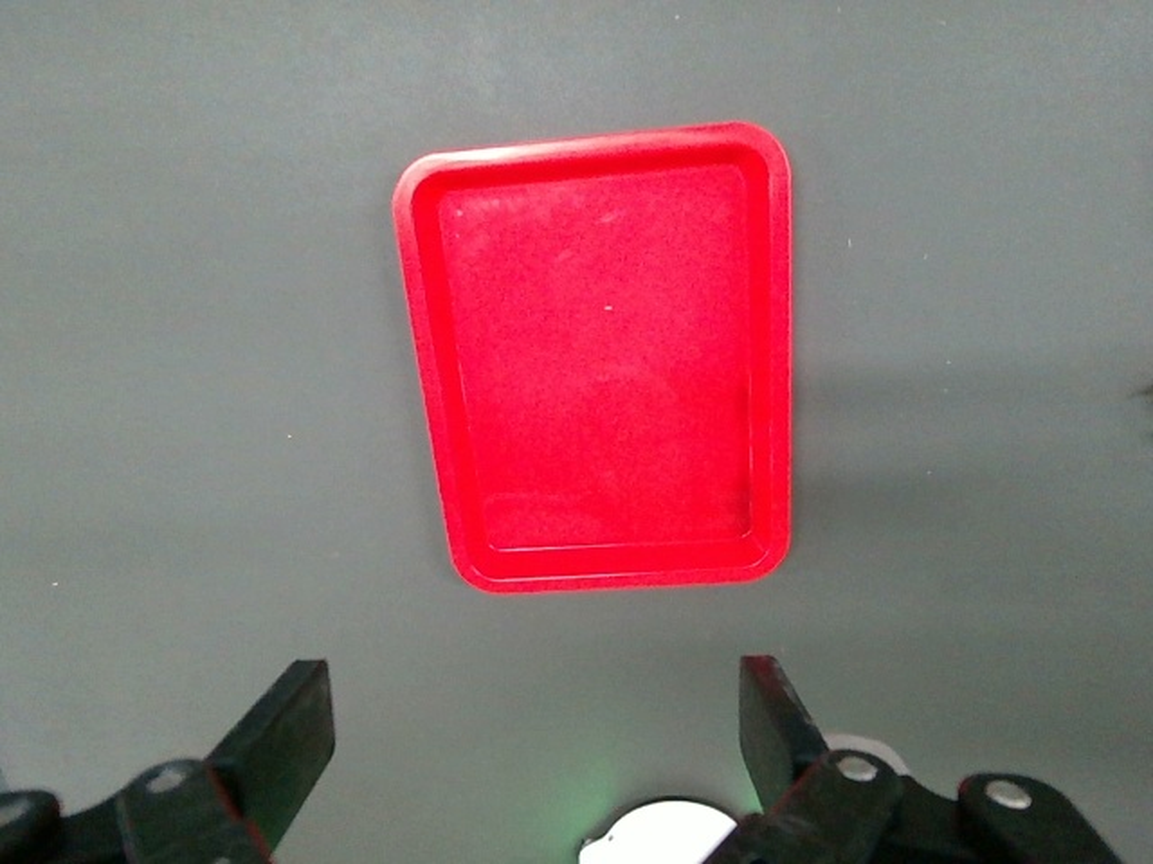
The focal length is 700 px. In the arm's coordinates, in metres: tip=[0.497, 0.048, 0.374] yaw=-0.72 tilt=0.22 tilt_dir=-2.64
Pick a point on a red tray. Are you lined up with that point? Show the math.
Red tray: pixel (604, 359)
Where the gripper would land: (606, 375)
Error right in the picture ≈ -0.002 m
Error up in the picture ≈ 0.013 m
Picture right, in the arm's axes = (cos(yaw), sin(yaw)) = (cos(-0.72), sin(-0.72)) = (0.752, -0.659)
Picture up, in the arm's axes = (-sin(yaw), cos(yaw)) = (0.659, 0.752)
Move = error right * picture right + error up * picture up = -0.002 * (0.752, -0.659) + 0.013 * (0.659, 0.752) = (0.007, 0.011) m
Goal = tip + move = (0.497, 0.048) + (0.007, 0.011) = (0.504, 0.059) m
Distance to move = sqrt(0.007^2 + 0.011^2) = 0.013 m
Lined up (within 0.02 m)? 0.013 < 0.02, so yes
